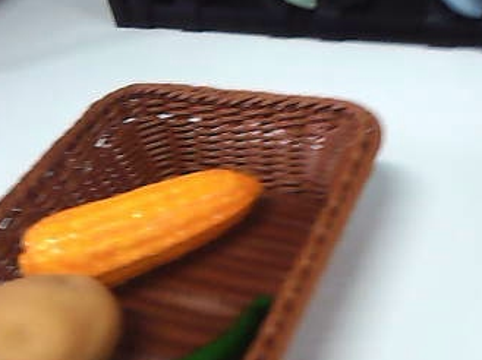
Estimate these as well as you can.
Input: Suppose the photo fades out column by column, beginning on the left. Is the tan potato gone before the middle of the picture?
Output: yes
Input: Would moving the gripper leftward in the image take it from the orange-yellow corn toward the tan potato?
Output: yes
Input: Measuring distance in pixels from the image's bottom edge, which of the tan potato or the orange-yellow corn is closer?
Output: the tan potato
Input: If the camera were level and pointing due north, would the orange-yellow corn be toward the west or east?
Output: west
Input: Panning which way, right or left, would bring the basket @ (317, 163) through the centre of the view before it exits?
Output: right
